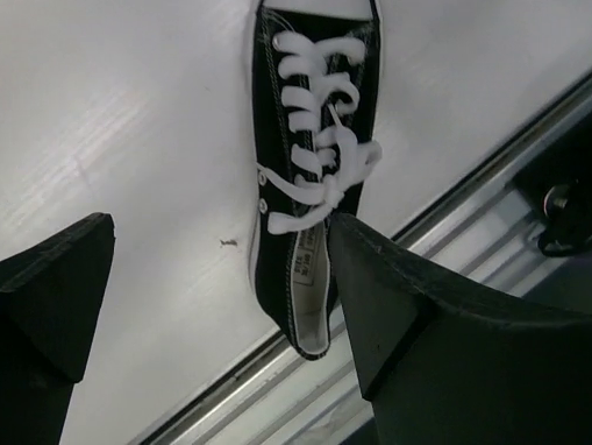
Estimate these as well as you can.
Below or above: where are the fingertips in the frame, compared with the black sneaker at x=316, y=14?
Below.
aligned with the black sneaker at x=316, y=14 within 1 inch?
No.
